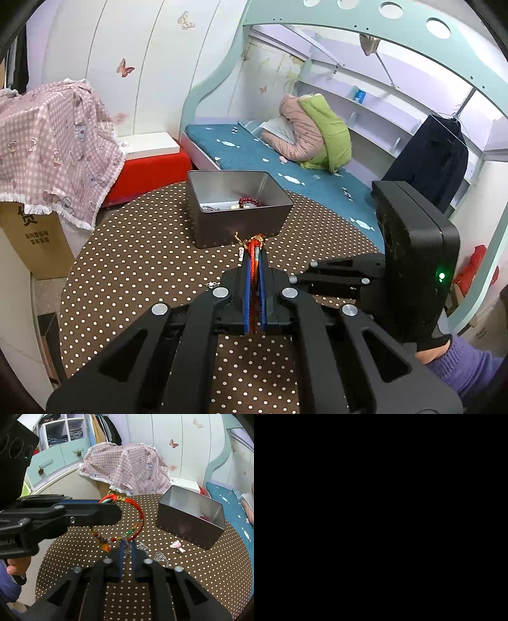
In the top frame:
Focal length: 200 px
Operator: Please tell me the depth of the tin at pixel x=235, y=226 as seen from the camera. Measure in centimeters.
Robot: Close to 26 centimeters.
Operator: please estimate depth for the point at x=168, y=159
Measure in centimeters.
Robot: Somewhere near 113 centimeters.
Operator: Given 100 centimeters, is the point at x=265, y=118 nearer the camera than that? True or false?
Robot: false
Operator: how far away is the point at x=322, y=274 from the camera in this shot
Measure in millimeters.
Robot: I'd estimate 156 millimeters.
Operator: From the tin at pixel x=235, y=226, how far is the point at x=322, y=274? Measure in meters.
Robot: Looks like 0.14 meters.
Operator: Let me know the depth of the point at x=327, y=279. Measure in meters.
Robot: The point at x=327, y=279 sits about 0.15 meters away.
